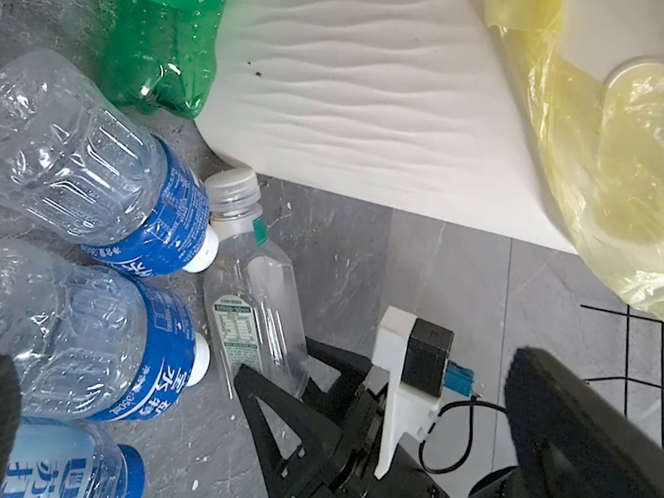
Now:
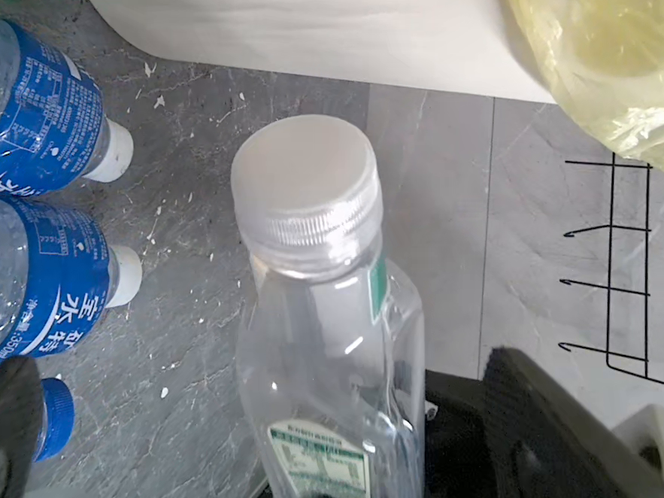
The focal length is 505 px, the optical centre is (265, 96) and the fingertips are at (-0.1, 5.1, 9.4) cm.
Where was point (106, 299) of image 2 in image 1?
[188, 377]
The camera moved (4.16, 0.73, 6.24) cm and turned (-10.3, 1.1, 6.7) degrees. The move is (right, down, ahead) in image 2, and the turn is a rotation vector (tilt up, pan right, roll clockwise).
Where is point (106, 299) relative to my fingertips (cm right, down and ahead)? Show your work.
Match in image 1: (188, 377)
Lens distortion: small
With the camera's turn undone = (188, 377) rotated by (10.3, -1.1, -6.7) degrees = (210, 275)
Parallax in x = 210 - 106 = 104 px
Pixels from centre = 210 - 265 = -55 px
Depth = (focal length · move right - pixels from centre · move ahead) / parallax = (505 · 4.16 - (-55) · 6.24) / 104 = (2100.8 - (-343.2)) / 104 = 2444 / 104 = 23.5 cm
Right of the camera ≈ -7.4 cm
Down from the camera ≈ 8.9 cm
Offset = (right, down, depth) - fingertips = (-7.4, 8.9, 23.5) - (-0.1, 5.1, 9.4) = (-7.3, 3.8, 14.1) cm
Is that point where the fingertips would close? no
